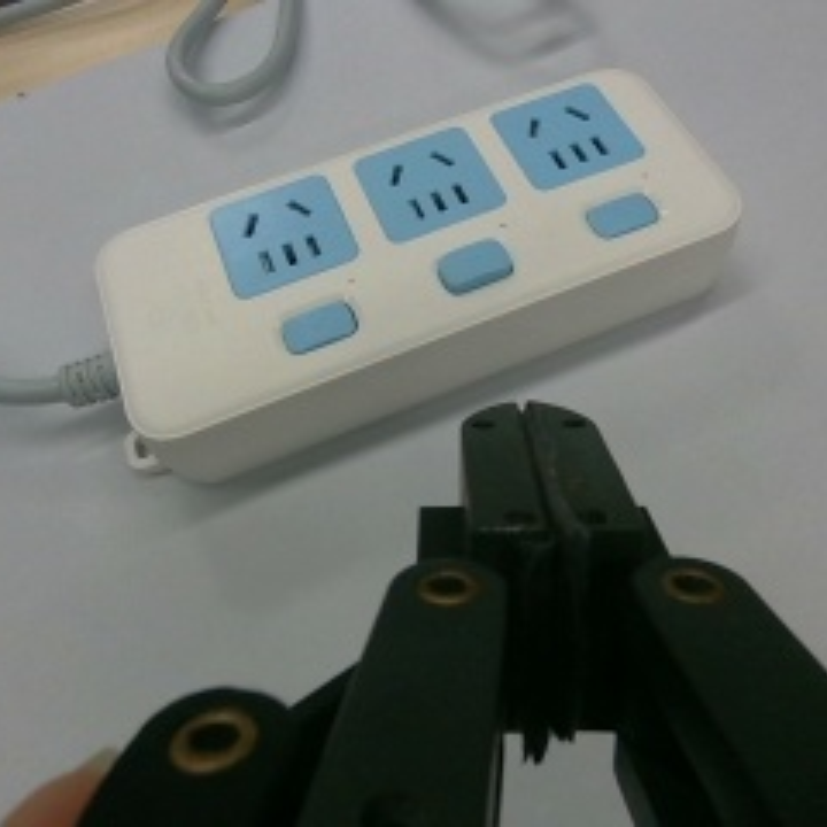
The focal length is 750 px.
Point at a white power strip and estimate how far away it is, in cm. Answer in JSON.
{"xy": [346, 287], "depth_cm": 19.1}
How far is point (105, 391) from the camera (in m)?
0.196
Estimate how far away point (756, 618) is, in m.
0.067
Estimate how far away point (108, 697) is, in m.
0.175
